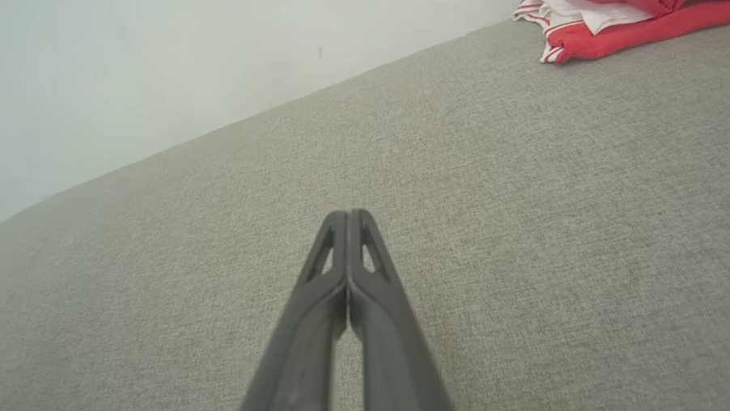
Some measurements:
> Which is the far one, the point at [122, 290] or the point at [679, 289]?
the point at [122, 290]
> I'd like to know how much farther the point at [38, 367] is than the point at [540, 378] from where the camera is. Report lengths in cm.
about 9.1 centimetres
> Estimate the distance between the camera and the point at [430, 203]. Report lengths in cm.
about 22.4 centimetres
> In this picture, how far from the camera is the point at [573, 407], in cm?
about 13.5 centimetres
> Is the camera more than 20 centimetres away from the point at [679, 388]? Write 1 for yes and 0 for no.
0
> How far is it from the point at [573, 407] over to the point at [679, 388], in cm?
about 3.5 centimetres
